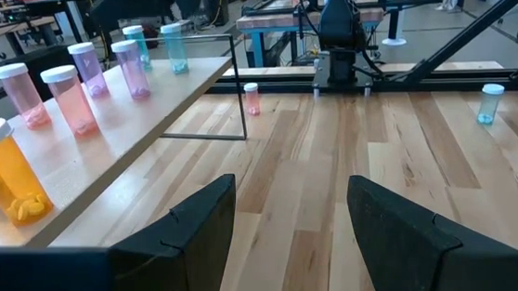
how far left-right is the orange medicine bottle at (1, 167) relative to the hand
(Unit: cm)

16.5 cm left

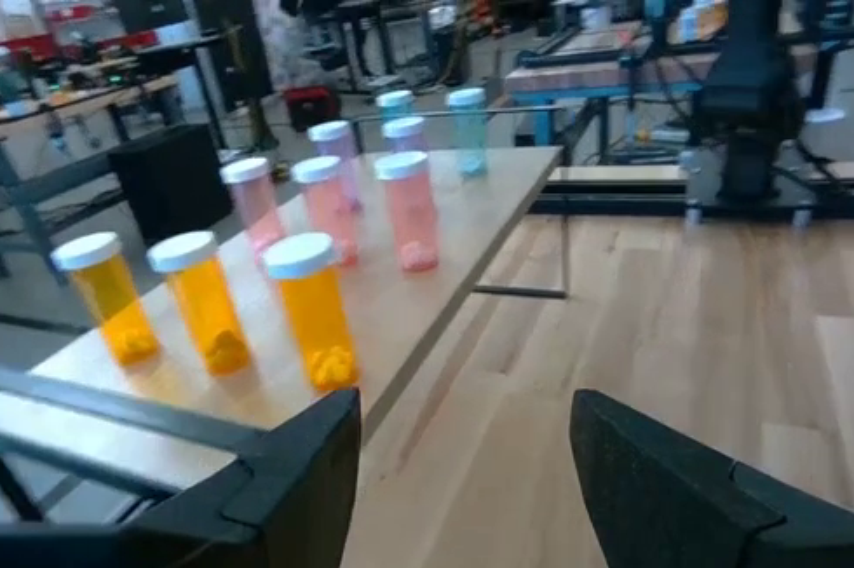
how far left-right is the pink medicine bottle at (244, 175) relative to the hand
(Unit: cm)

11.9 cm left

